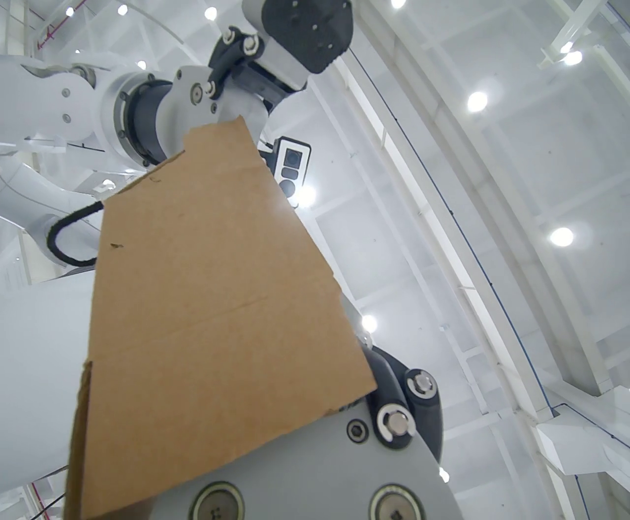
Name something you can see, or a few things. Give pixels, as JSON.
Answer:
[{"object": "carton", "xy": [198, 294]}]

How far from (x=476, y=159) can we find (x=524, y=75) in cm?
183.8

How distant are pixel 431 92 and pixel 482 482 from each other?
742.8cm

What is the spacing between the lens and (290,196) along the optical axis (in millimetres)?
247

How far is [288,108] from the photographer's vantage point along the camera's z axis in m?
5.961

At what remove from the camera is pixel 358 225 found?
550.6 centimetres

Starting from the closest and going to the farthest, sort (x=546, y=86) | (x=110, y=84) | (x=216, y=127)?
(x=216, y=127) → (x=110, y=84) → (x=546, y=86)

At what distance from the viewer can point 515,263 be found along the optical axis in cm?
404.2

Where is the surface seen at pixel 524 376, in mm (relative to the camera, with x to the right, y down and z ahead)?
(3708, 1873, 3733)

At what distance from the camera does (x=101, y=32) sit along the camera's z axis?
15.379 feet

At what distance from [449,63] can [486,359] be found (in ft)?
18.523

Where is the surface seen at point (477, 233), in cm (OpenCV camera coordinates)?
(311.0, -59.7, 418.5)

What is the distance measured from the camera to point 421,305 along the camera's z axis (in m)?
5.037

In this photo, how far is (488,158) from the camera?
150.55 inches

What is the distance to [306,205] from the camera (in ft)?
19.314

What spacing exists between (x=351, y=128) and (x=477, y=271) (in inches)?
159.36

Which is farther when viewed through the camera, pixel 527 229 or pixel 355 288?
pixel 355 288

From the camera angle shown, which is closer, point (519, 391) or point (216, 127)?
point (216, 127)
